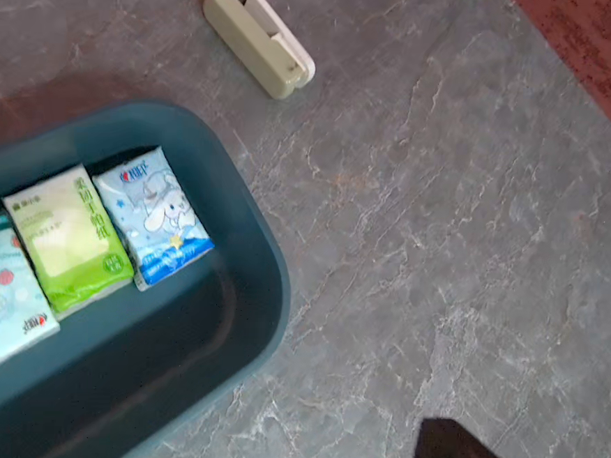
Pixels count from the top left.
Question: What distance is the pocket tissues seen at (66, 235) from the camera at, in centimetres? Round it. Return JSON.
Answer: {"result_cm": 25}

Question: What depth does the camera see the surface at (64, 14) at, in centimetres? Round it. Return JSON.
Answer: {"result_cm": 32}

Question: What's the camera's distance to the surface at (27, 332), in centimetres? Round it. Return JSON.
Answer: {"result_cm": 23}

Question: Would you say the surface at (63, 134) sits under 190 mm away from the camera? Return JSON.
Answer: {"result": false}

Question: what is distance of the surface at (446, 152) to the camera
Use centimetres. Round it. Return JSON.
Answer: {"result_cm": 47}

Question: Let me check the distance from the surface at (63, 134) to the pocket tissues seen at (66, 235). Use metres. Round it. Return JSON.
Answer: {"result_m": 0.06}

